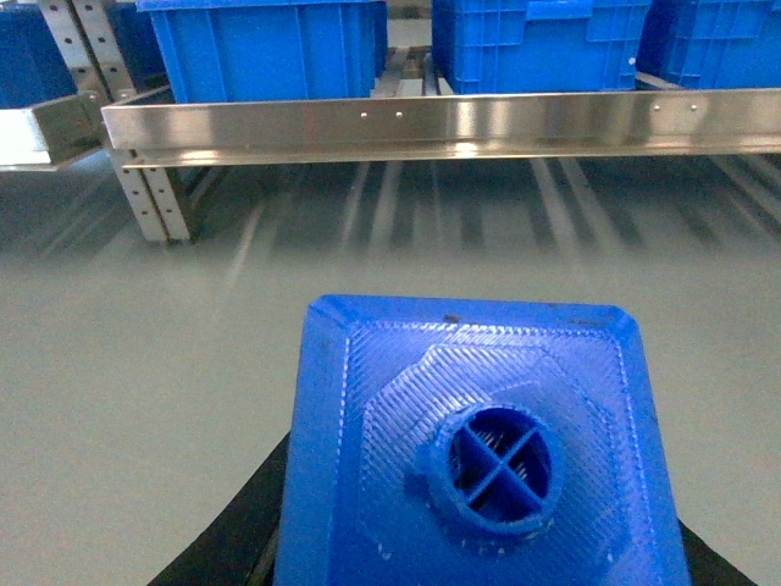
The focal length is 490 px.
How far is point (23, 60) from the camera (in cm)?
91.0
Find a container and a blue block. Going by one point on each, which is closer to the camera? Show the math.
Container: at (701, 43), depth ≈ 78.5 cm
Blue block: at (476, 442), depth ≈ 6.2 cm
Compare the depths: 6.2 < 78.5
Closer: blue block
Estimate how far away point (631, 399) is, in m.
0.064
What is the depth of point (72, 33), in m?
0.866
